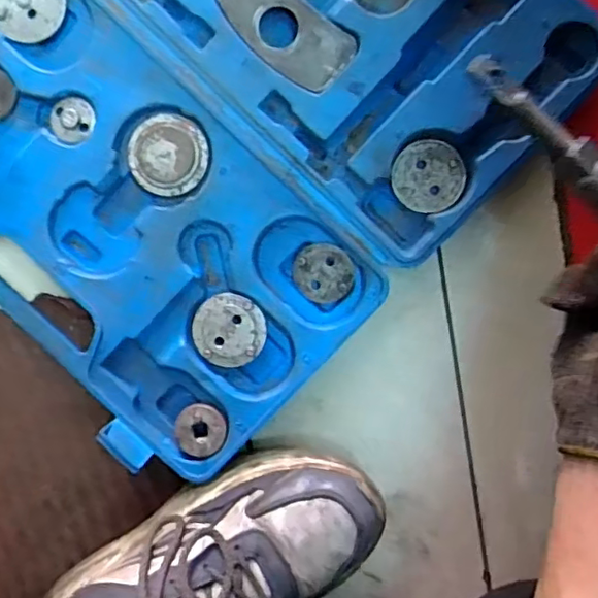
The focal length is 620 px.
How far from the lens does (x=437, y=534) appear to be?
1.481ft

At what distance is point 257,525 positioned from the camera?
392 millimetres

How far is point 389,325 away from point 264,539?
163mm

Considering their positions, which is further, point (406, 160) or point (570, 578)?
point (406, 160)

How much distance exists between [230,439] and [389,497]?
0.13 m

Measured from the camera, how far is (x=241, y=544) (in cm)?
38.5

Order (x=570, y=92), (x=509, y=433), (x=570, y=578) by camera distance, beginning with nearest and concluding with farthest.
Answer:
(x=570, y=578), (x=570, y=92), (x=509, y=433)

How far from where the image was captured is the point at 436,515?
0.45 m

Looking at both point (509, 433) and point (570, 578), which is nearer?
point (570, 578)

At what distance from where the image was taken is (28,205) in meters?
0.42

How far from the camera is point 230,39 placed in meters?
0.39

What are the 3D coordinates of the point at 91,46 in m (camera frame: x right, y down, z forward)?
(-0.137, -0.166, 0.410)

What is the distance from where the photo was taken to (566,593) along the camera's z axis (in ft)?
0.98

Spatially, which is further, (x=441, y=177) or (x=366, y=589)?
(x=366, y=589)

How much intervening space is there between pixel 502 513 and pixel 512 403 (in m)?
0.08

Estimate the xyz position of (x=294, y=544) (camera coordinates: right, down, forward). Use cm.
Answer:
(-0.3, 15.3, 38.7)

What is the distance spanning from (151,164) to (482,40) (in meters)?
0.22

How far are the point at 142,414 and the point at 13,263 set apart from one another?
143 millimetres

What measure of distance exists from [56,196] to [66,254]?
0.04 meters

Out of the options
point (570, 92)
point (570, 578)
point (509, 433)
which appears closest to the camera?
point (570, 578)

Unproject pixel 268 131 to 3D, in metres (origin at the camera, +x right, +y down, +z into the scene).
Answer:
(-0.020, -0.108, 0.400)

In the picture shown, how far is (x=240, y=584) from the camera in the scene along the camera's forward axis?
37.8 cm

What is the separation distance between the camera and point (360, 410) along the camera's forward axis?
0.45 meters
